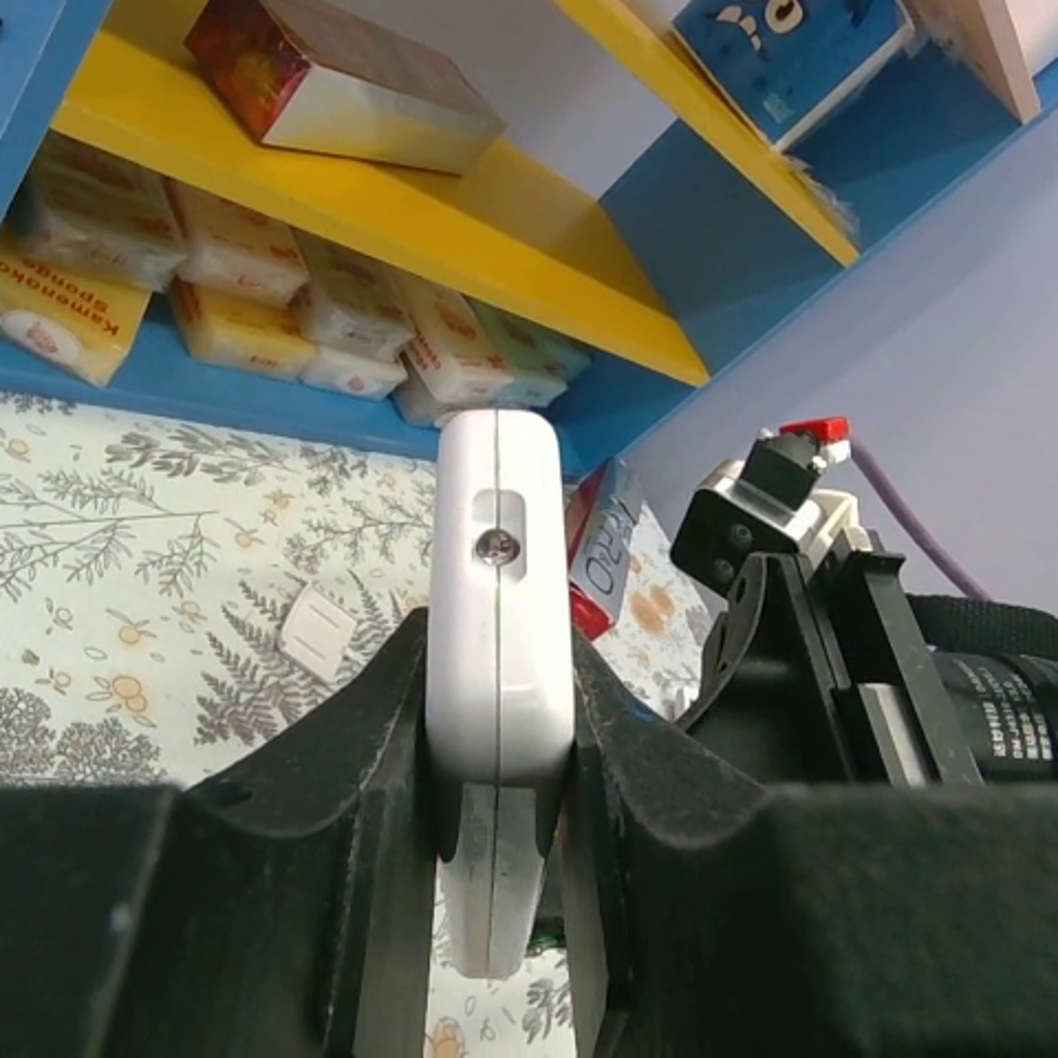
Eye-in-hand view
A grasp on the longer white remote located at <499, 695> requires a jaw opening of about 17 millimeters.
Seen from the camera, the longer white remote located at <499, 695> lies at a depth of 97 millimeters.
